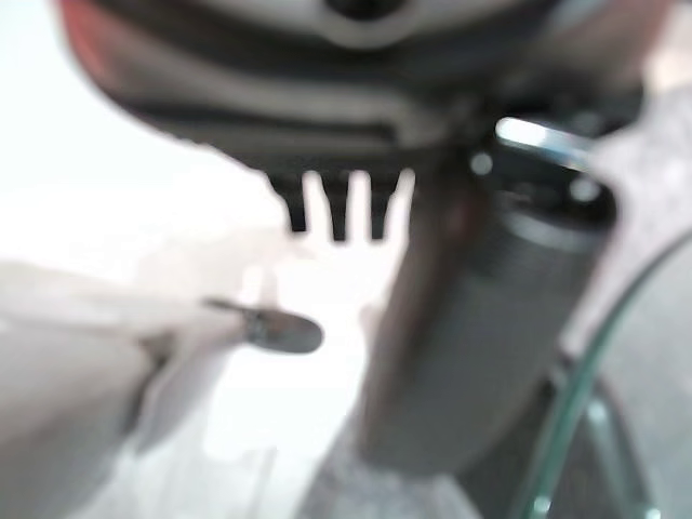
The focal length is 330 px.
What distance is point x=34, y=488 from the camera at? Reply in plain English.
Depth: 8.0 cm.

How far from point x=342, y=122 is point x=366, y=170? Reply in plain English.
Estimated: 2.2 cm.

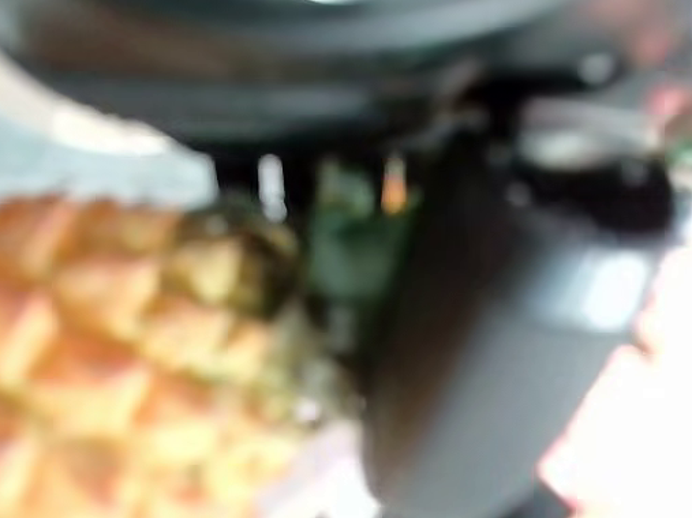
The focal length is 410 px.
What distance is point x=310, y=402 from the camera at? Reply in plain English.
Depth: 8.5 cm.

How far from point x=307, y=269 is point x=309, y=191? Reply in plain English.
Estimated: 1.9 cm.

